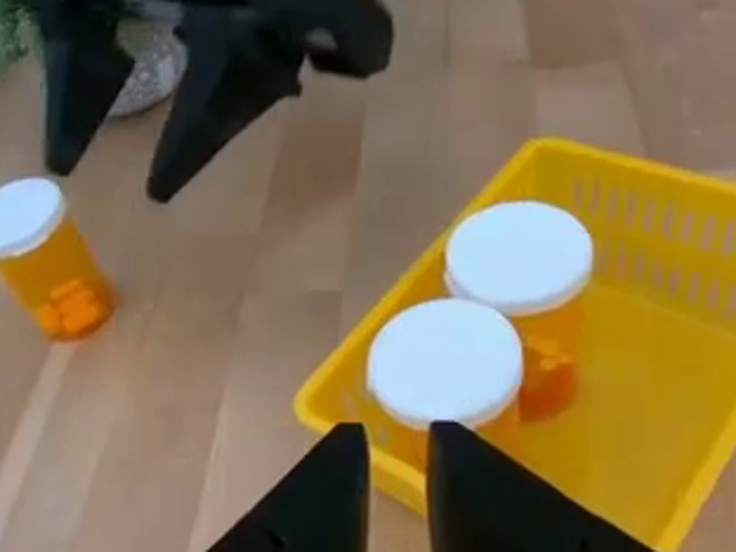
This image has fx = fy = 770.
Operator: is the camera less than 41 cm away from the spot at (x=199, y=468)
A: No
B: Yes
Robot: B
Operator: What distance is the spot at (x=548, y=53) from the camera at?
A: 111.1 cm
B: 44.6 cm
C: 70.4 cm
Robot: B
Operator: Compare the spot at (x=114, y=541) with the spot at (x=274, y=371): which one is closer to the camera?
A: the spot at (x=114, y=541)
B: the spot at (x=274, y=371)
Robot: A
